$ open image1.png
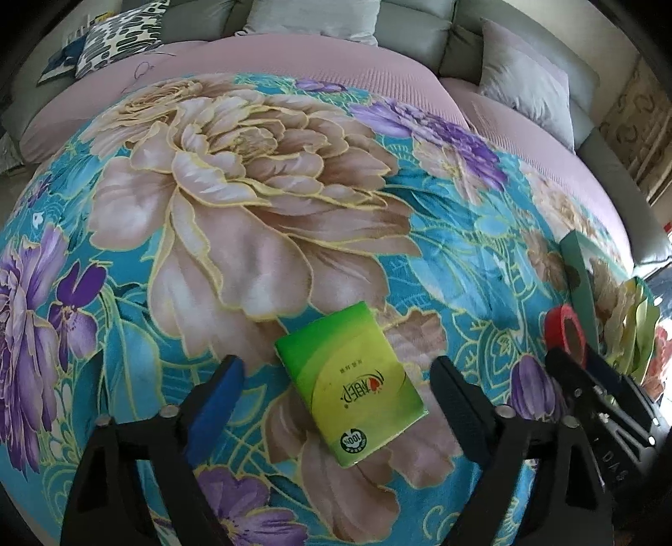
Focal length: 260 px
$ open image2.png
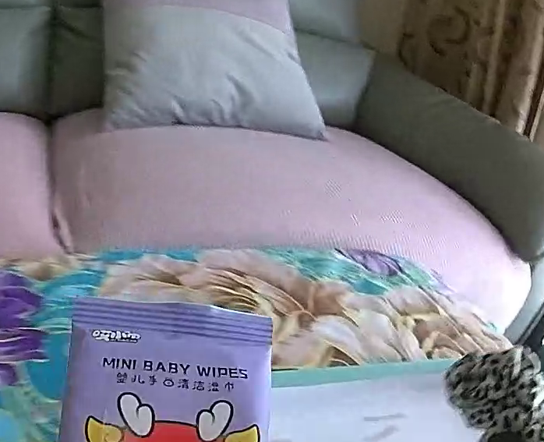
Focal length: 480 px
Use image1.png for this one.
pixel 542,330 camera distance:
15.7 cm
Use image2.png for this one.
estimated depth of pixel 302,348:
36.3 cm
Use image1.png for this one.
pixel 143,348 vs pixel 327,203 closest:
pixel 143,348
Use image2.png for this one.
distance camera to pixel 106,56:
79.1 cm
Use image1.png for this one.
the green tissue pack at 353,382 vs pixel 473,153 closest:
the green tissue pack at 353,382
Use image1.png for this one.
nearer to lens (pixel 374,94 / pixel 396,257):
pixel 396,257
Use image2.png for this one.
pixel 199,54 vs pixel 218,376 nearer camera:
pixel 218,376
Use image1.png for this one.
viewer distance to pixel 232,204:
15.1 cm
